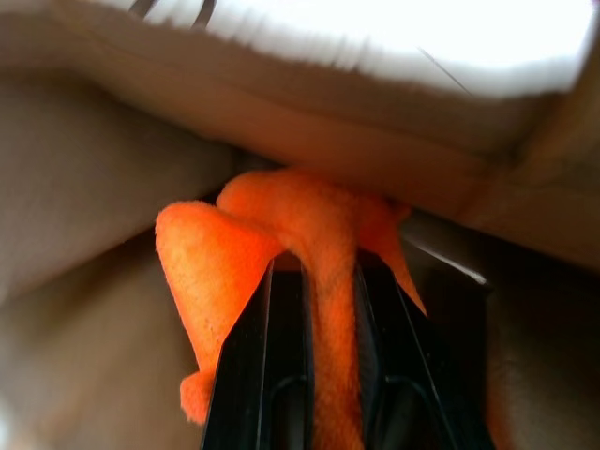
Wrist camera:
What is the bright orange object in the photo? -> It appears to be a soft plush item, possibly a stuffed toy.
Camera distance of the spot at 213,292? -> 92 millimetres.
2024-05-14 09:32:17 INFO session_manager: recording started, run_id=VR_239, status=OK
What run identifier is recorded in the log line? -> VR_239
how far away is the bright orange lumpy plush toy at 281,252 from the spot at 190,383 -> 40 millimetres.
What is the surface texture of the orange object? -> Its surface is soft and fuzzy, like short plush fabric.
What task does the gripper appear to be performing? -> Grasping a soft orange item.
